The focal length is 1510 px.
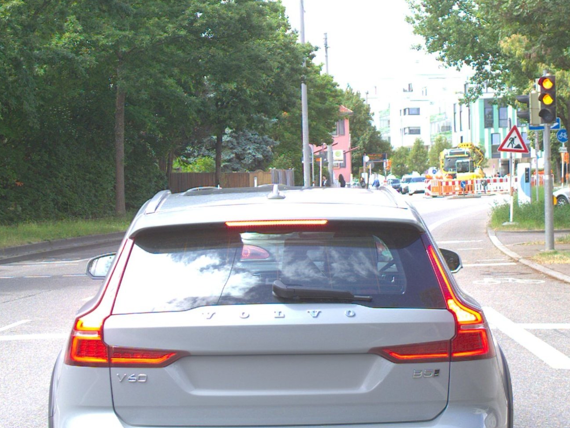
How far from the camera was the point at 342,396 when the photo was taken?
5.37m

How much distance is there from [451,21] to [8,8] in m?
11.8

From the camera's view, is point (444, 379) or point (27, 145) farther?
point (27, 145)

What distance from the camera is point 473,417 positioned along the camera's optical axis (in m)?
5.49

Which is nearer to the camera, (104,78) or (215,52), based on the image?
(215,52)

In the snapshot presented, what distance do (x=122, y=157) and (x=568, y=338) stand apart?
145 ft

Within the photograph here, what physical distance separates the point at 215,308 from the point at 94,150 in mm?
50069

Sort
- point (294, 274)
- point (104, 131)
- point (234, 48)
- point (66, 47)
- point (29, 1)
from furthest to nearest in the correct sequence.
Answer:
1. point (104, 131)
2. point (234, 48)
3. point (66, 47)
4. point (29, 1)
5. point (294, 274)

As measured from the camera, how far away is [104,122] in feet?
187

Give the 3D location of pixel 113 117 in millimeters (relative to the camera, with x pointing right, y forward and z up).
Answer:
(-6571, 57834, 3674)

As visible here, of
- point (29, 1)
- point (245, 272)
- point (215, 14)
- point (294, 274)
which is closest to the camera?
point (245, 272)

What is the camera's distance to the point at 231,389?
541 cm

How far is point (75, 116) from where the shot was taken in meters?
53.4

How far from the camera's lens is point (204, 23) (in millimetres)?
47034

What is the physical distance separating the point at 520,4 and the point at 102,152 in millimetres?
35001

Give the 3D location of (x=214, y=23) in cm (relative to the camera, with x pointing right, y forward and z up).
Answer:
(-217, 4637, 581)

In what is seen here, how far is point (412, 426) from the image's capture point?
5.42 m

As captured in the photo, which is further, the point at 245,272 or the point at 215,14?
the point at 215,14

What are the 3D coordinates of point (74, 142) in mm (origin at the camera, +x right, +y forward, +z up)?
(-7479, 53447, 2539)

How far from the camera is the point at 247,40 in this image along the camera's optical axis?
4895 centimetres

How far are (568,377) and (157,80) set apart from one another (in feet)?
119

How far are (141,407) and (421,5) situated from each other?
3811 centimetres

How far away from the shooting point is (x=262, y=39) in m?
49.6
